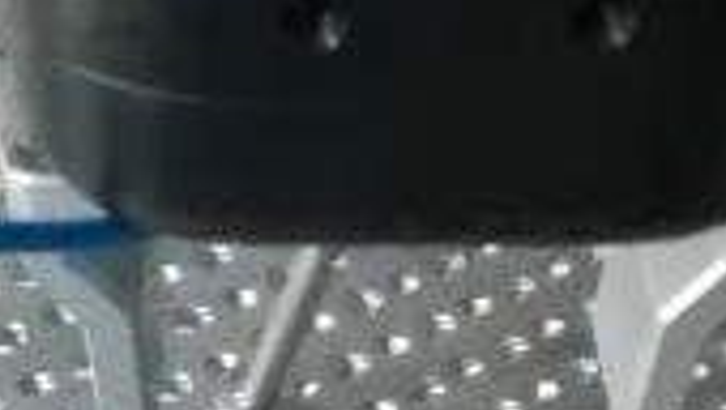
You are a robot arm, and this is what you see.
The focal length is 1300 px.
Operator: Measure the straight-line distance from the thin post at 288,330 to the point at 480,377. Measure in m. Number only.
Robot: 0.07
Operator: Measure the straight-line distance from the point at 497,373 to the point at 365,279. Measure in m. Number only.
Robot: 0.04
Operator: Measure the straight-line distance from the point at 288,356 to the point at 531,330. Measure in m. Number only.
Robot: 0.08
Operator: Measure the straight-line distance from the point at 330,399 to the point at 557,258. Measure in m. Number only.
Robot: 0.08
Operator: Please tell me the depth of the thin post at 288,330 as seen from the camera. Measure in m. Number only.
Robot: 0.27
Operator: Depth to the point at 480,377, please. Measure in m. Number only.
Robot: 0.32
